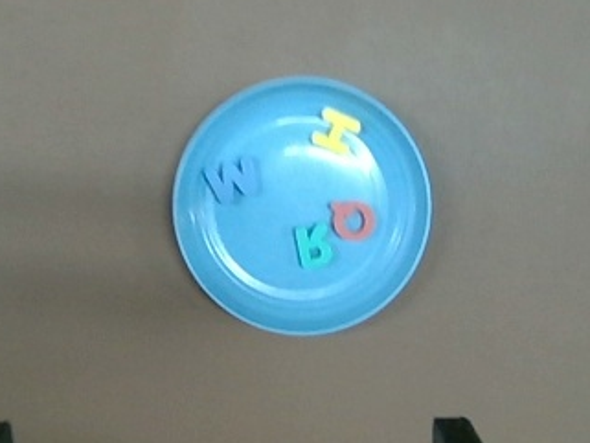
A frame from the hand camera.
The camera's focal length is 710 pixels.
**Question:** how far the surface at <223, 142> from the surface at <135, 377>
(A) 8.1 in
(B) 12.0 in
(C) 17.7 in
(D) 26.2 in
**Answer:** (A)

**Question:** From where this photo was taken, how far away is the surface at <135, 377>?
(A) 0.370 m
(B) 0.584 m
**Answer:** (B)

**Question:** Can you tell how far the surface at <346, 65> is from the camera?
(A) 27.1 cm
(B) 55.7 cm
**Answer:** (B)

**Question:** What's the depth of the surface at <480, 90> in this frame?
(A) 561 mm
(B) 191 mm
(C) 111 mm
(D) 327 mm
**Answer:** (A)

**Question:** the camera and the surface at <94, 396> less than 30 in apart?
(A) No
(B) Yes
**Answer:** (B)

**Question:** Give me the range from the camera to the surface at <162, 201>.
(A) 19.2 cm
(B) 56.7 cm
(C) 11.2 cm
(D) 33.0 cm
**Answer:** (B)

